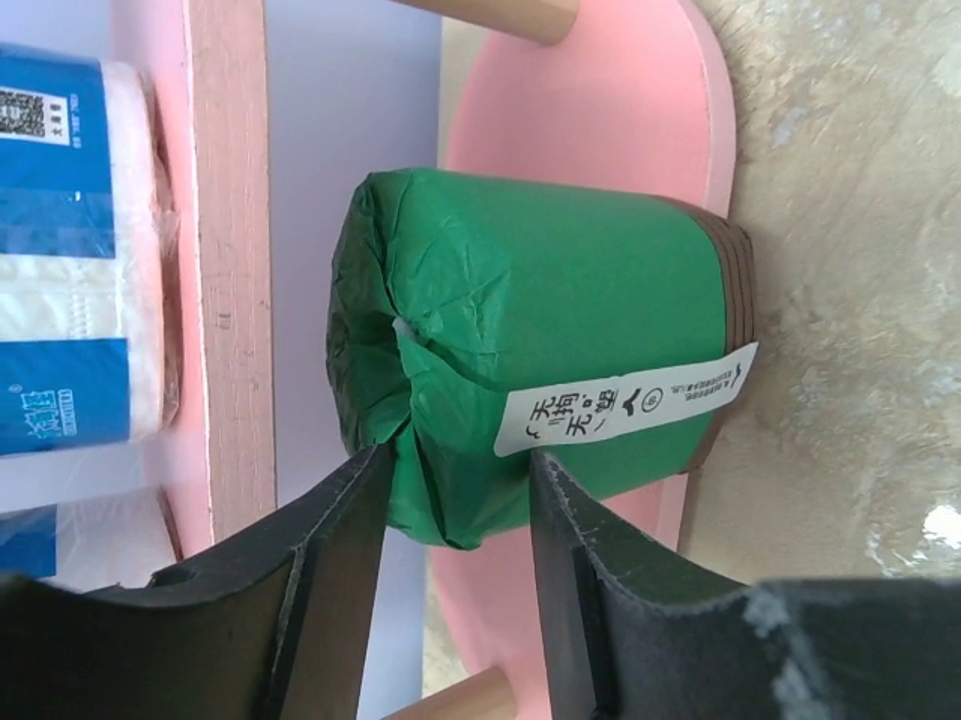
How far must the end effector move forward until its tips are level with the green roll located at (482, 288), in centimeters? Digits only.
1.9

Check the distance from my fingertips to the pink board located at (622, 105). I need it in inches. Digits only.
6.5

